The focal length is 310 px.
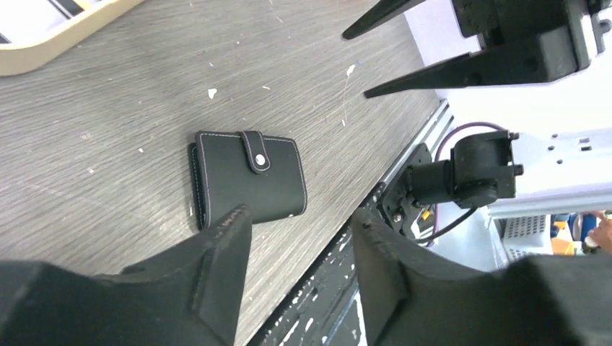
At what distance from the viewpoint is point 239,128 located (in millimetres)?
288

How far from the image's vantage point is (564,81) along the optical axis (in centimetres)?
56.1

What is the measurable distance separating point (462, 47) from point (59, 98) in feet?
2.159

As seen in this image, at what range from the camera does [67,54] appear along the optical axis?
0.202m

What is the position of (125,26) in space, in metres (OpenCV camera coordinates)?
(-0.135, -0.112, 0.232)

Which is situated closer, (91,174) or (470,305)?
(470,305)

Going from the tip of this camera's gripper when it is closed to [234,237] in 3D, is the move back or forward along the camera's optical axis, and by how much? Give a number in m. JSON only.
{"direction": "back", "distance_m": 0.035}

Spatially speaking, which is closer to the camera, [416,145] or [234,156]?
[234,156]

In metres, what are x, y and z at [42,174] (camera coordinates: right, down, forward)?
(-0.155, 0.000, 0.182)

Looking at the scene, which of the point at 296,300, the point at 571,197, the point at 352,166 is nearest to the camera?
the point at 296,300

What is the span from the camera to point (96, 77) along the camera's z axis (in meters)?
0.212

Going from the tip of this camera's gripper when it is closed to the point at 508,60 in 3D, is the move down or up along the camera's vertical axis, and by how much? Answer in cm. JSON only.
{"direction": "up", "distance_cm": 7.5}

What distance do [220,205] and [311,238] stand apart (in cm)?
11.9

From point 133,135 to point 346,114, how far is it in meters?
0.266

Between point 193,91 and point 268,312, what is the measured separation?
0.201 m

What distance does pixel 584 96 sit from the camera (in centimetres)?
55.5

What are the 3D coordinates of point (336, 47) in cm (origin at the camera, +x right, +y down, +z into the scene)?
(4.2, -17.6, 42.7)

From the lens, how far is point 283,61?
347mm

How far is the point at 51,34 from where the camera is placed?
6.42 inches

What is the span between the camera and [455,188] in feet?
1.349

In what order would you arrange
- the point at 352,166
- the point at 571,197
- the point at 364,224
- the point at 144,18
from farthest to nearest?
1. the point at 571,197
2. the point at 352,166
3. the point at 144,18
4. the point at 364,224

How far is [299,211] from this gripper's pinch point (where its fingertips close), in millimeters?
152

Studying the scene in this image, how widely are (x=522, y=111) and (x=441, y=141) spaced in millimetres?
176

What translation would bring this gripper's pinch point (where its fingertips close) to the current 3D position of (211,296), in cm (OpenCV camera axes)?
(-2.4, 1.6, -6.2)

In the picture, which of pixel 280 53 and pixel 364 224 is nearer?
pixel 364 224

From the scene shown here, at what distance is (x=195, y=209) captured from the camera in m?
0.243

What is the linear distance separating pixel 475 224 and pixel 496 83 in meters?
0.588
